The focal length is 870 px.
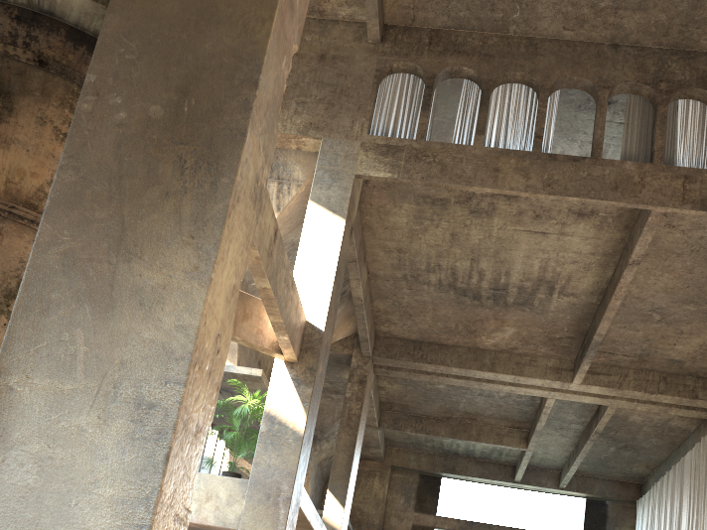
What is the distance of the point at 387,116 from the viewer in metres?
14.3

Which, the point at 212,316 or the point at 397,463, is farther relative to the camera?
the point at 397,463

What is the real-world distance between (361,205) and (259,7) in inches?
375

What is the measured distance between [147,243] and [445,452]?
23.7 metres

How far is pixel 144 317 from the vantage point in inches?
192

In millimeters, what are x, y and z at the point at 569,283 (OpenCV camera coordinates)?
(4016, 348, 16418)

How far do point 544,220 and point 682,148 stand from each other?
7.66ft

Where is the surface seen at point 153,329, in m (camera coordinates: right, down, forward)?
(-1.11, 0.35, 4.84)

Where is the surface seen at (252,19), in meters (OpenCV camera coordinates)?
(-0.63, -1.50, 5.80)

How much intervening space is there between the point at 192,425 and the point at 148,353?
464mm

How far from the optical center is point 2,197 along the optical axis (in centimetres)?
767

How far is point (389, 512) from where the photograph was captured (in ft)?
90.1

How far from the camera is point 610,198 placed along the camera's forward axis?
12.9 m

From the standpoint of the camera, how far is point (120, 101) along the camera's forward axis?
5.59m

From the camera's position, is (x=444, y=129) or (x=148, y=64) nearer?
(x=148, y=64)

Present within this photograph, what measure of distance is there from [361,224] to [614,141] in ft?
22.5

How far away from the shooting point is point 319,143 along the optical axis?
14.0 m

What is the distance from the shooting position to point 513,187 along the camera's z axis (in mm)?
13145

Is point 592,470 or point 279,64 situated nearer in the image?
point 279,64

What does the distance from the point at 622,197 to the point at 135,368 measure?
975 cm

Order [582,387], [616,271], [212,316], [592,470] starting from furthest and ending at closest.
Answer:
[592,470]
[582,387]
[616,271]
[212,316]

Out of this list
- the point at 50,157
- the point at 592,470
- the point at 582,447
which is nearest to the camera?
the point at 50,157

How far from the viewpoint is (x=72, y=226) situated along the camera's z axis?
17.0 feet
